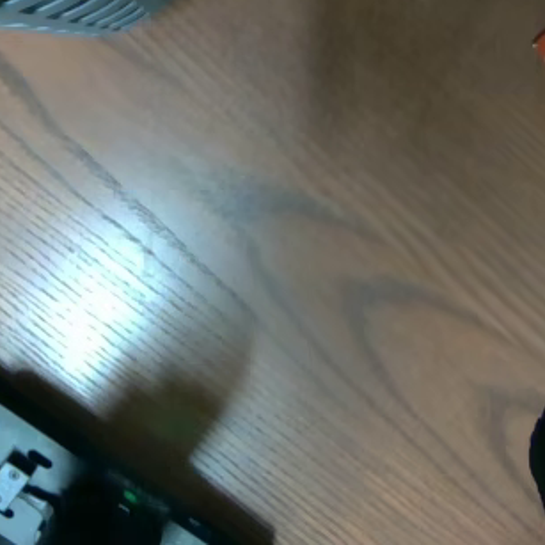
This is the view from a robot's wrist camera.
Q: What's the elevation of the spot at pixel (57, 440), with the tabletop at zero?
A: Measured up from the tabletop, the spot at pixel (57, 440) is at 0.9 inches.
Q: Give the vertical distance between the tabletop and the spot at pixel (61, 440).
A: The spot at pixel (61, 440) is 0.8 inches above the tabletop.
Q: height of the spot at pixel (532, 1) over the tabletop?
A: Measured up from the tabletop, the spot at pixel (532, 1) is at 0.0 inches.
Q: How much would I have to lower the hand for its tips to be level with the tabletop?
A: The fingertips are 9.5 inches off the tabletop.
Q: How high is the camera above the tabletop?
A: The camera is 13.0 inches above the tabletop.
